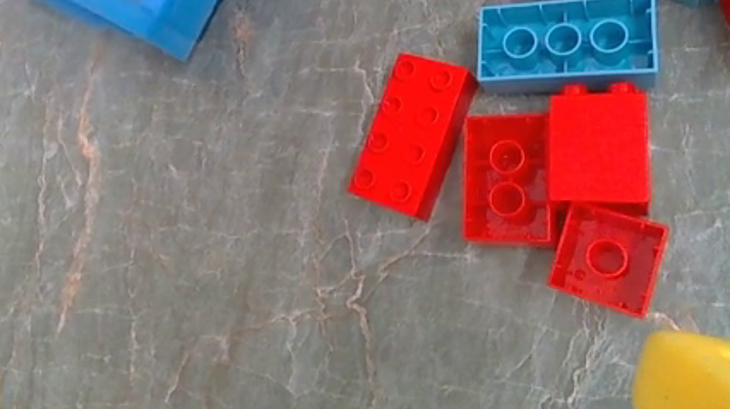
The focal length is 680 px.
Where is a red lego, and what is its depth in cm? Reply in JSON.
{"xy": [405, 160], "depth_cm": 27.1}
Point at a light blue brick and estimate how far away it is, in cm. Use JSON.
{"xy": [598, 40], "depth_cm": 25.6}
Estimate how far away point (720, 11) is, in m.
0.253
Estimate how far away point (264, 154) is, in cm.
32.6
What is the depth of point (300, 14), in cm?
34.0
